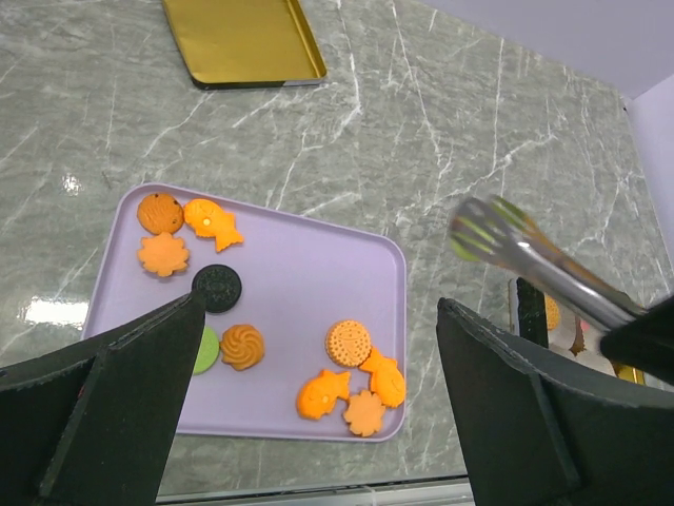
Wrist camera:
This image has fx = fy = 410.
(1) Seen from the camera, would moving leftward make the gripper's sideways miss of the green cookie at pixel (x=209, y=348) worse?
Solution: no
(2) Ranking the objects by how close they appear to the image's bottom edge, closest first, does the orange cookie at pixel (x=160, y=211) rank above the green cookie at pixel (x=209, y=348)?
Solution: no
(3) Is the statement 'the orange cookie at pixel (x=160, y=211) is to the right of the gripper, as the camera sees it' false or true?
Solution: false
(4) Is the orange cookie at pixel (x=160, y=211) neither left of the centre nor in the exact middle of the photo?
Solution: no
